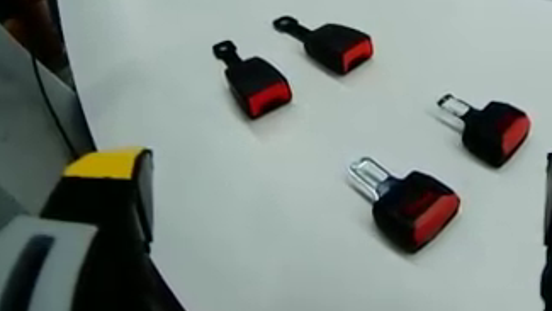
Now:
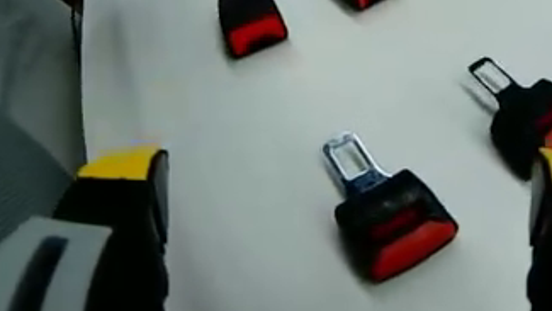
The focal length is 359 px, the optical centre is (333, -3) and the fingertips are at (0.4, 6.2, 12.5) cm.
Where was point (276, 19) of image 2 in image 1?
[283, 85]
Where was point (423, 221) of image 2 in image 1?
[438, 196]
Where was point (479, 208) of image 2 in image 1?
[469, 190]
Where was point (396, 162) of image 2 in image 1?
[404, 168]
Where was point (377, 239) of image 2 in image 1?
[409, 215]
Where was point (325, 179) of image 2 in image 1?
[353, 192]
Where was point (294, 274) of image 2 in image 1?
[346, 259]
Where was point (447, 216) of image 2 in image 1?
[453, 193]
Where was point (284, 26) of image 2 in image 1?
[289, 90]
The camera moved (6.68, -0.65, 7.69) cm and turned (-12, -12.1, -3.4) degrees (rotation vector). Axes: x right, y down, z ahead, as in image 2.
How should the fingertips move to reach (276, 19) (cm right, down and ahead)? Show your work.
Match in image 1: (283, 85)
Lens distortion: small
With the camera's turn undone = (283, 85) rotated by (12, 12.1, 3.4) degrees = (357, 7)
Disparity in x = 357 - 276 = 81 px
Pixels from centre = 357 - 333 = 24 px
Depth = (focal length * move right - pixels from centre * move ahead) / disparity = (359 * 6.68 - 24 * 7.69) / 81 = (2398.12 - 184.56) / 81 = 2213.56 / 81 = 27.3 cm
Right of the camera ~ -4.5 cm
Down from the camera ~ 1.7 cm
From the fingertips = (right, down, depth) - fingertips = (-4.5, 1.7, 27.3) - (0.4, 6.2, 12.5) = (-4.9, -4.5, 14.8) cm
Between the fingers? no
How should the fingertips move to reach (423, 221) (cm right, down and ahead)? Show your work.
Match in image 1: (438, 196)
Lens distortion: noticeable, but triangulation still works here
With the camera's turn undone = (438, 196) rotated by (12, 12.1, 3.4) degrees = (503, 126)
Disparity in y = 126 - 221 = -95 px
Pixels from centre = 126 - (-3) = 129 px
Depth = (focal length * move down - pixels from centre * move ahead) / disparity = (359 * (-0.65) - 129 * 7.69) / (-95) = (-233.35 - 992.01) / (-95) = -1225.36 / (-95) = 12.9 cm
Right of the camera ~ 3.8 cm
Down from the camera ~ 9.7 cm
From the fingertips = (right, down, depth) - fingertips = (3.8, 9.7, 12.9) - (0.4, 6.2, 12.5) = (3.4, 3.5, 0.4) cm
Between the fingers? no
